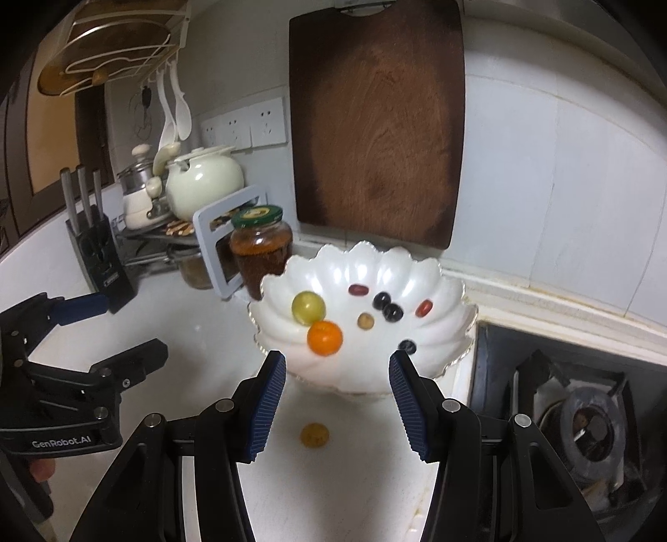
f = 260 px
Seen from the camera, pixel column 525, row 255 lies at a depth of 32.4 centimeters.
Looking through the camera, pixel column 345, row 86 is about 28.7 centimeters away.
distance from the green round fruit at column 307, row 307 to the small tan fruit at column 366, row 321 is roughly 8.0 centimeters
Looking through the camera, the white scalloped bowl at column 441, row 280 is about 36.1 centimeters away.
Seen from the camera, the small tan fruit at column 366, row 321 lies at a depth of 34.3 centimeters.
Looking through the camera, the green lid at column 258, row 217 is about 35.8 centimeters away.
